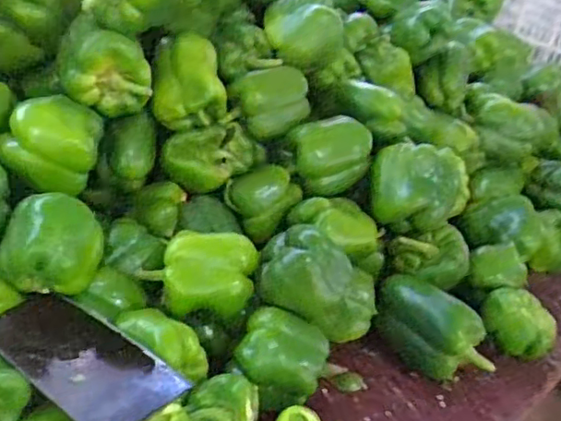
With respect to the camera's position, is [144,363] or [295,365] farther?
[295,365]

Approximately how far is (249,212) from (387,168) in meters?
0.177

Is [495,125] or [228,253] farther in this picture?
[495,125]

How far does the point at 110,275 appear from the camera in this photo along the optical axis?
2.069ft

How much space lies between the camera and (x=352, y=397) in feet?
2.231

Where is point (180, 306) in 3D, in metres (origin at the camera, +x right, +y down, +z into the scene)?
(-0.097, 0.092, 0.600)

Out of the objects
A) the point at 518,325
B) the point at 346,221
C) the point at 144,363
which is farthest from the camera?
the point at 518,325

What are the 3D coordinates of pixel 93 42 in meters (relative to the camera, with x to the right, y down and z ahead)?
(-0.190, -0.171, 0.627)

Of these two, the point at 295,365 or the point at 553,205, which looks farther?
the point at 553,205

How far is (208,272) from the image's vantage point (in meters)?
0.609

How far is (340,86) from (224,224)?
0.261 metres

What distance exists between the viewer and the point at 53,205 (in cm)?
56.8

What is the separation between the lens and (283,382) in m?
0.594

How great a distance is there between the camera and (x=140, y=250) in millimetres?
653

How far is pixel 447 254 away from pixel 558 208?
297 mm

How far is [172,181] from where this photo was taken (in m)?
0.715

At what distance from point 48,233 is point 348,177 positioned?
0.365 metres

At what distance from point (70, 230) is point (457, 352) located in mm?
417

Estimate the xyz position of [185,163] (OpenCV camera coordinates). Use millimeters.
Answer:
(-107, -52, 695)

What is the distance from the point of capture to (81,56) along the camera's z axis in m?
0.627

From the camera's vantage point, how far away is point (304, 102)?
775 millimetres

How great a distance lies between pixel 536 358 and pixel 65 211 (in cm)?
58.2

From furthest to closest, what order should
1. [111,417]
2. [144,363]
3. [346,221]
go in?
[346,221]
[144,363]
[111,417]
